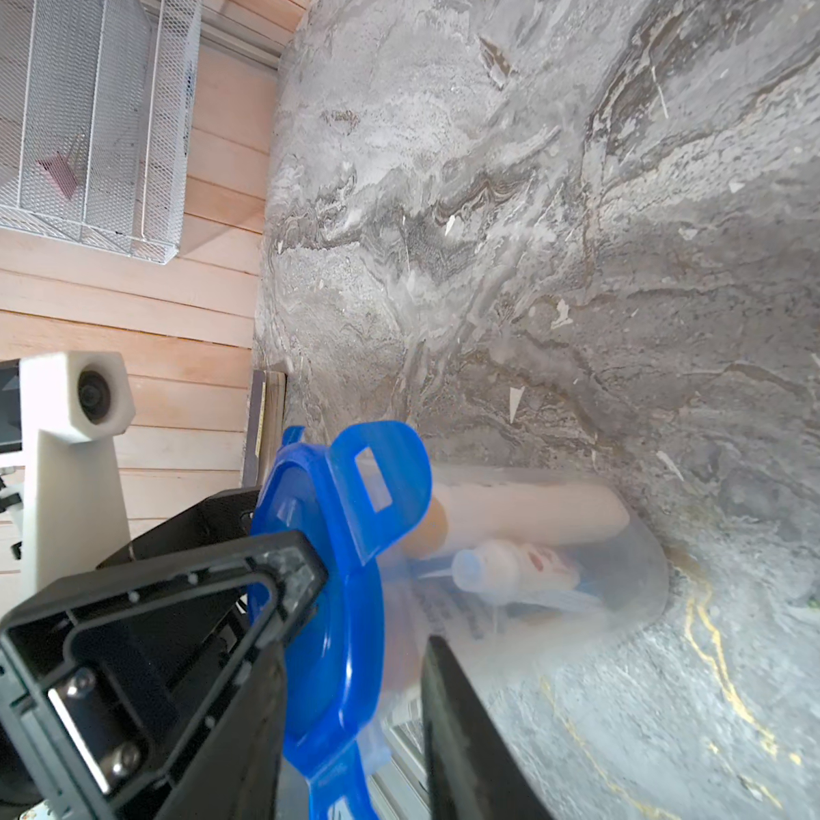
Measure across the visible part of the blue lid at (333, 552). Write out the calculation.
Real size ≈ 7.4 cm
Edges: (296, 767), (356, 425)
Size in the image = √((356 − 296)² + (767 − 425)²) = 347 px
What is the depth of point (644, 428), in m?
0.195
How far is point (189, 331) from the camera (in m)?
0.750
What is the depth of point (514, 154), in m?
0.274
